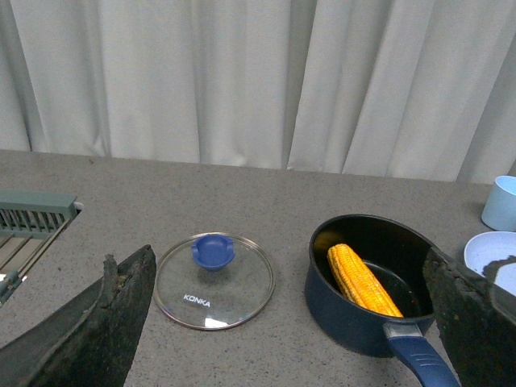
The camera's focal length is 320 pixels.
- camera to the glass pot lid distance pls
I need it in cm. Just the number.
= 44.2
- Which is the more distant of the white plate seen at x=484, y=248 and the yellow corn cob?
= white plate
